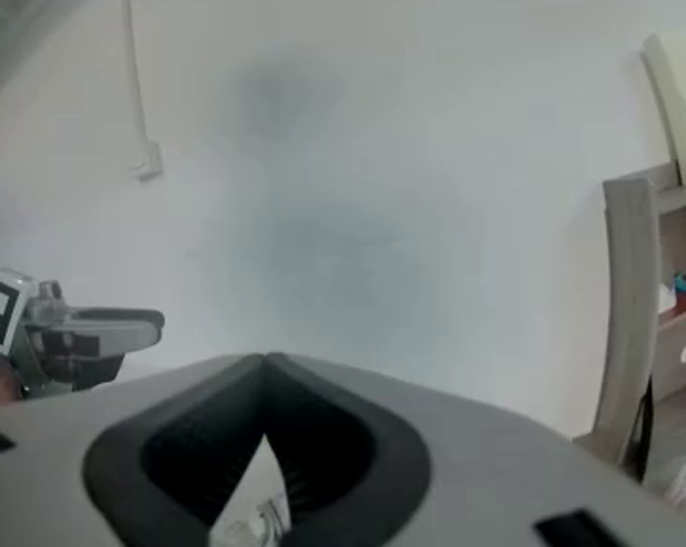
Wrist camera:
What's the range from the camera to the surface at [122, 273]? Use cm. Just the number.
67.6

What distance is the surface at [71, 65] from the camera at? Use cm. Just the number.
51.5

what is distance of the surface at [476, 21] to the camera
Use cm. Just the number.
46.2

What is the depth value of the surface at [499, 226]? Use cm. Just the number.
56.8

Of the surface at [391, 33] and the surface at [31, 209], which one is farther from the camera?
surface at [31, 209]

Can you measure the surface at [71, 65] to the surface at [476, 21]? Use cm. Just the number.
123.8

